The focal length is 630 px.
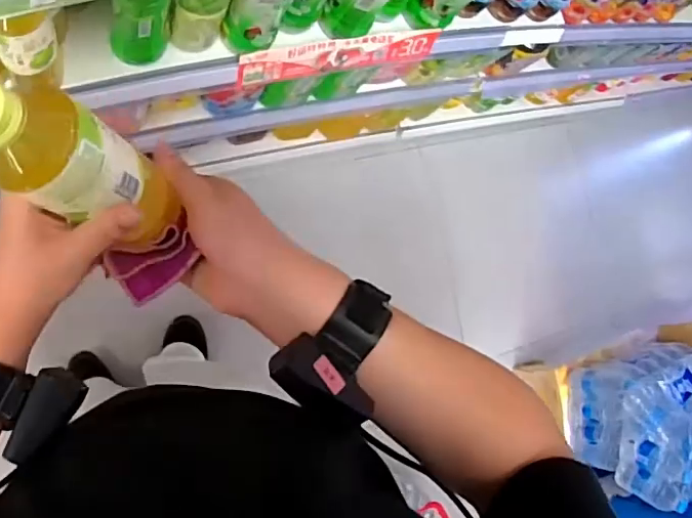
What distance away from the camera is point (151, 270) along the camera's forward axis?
42.9 cm

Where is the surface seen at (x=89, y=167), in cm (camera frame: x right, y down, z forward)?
(-12.9, -4.8, 30.1)

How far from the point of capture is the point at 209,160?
4.355 ft

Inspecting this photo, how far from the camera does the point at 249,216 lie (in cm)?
40.8

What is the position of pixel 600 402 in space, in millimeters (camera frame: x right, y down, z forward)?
(636, 321, 1401)

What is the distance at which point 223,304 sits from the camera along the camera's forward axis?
421mm

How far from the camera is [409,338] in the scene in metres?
0.409

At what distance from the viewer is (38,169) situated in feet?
0.926

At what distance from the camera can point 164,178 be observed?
0.427 m

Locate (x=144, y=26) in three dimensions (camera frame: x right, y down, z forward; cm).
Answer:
(-18.5, -23.1, 56.7)

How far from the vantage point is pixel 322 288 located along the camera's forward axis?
410 mm

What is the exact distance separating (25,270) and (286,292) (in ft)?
0.541

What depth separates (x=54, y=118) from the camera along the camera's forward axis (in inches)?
10.93
